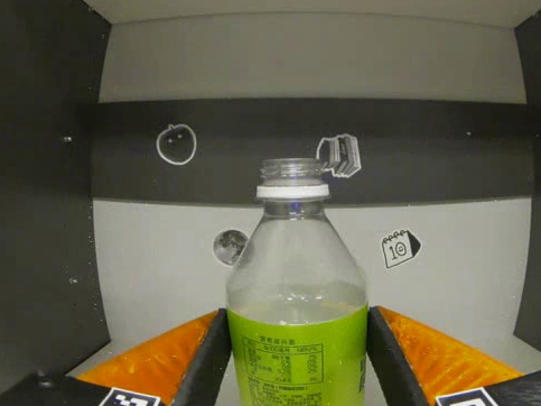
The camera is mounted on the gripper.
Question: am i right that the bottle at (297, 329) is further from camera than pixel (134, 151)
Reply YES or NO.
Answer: NO

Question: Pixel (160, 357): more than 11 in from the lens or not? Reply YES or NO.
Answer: NO

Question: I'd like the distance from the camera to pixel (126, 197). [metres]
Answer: 0.342

